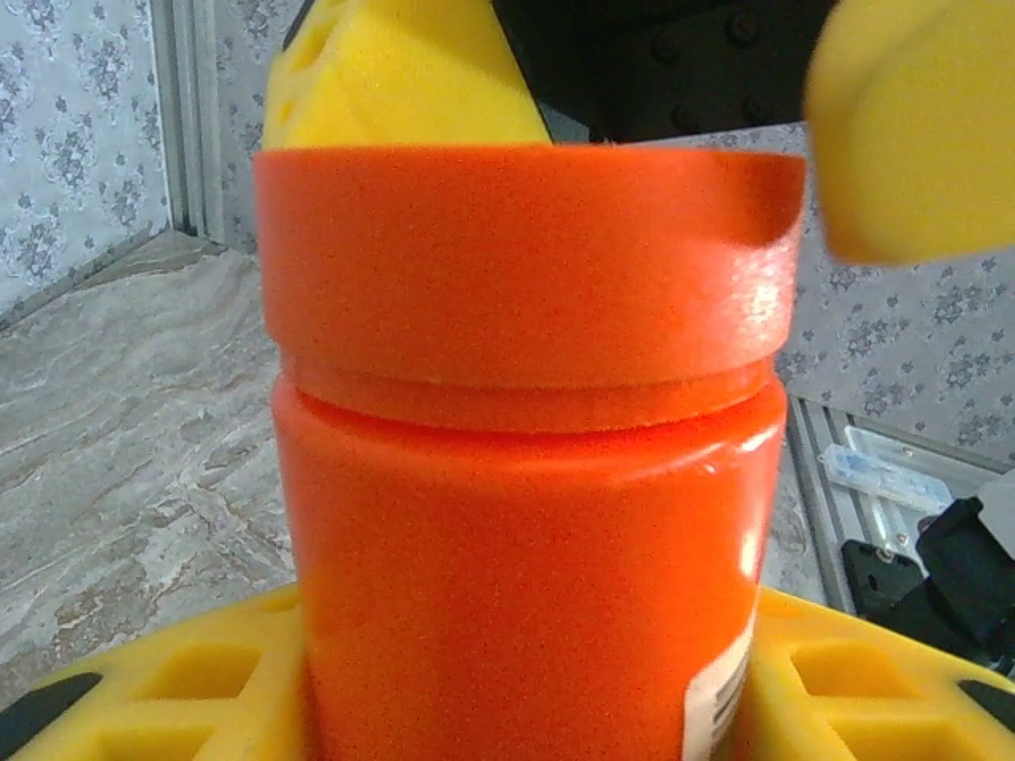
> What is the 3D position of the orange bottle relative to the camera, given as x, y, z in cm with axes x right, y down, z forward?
(0.1, 0.1, 4.3)
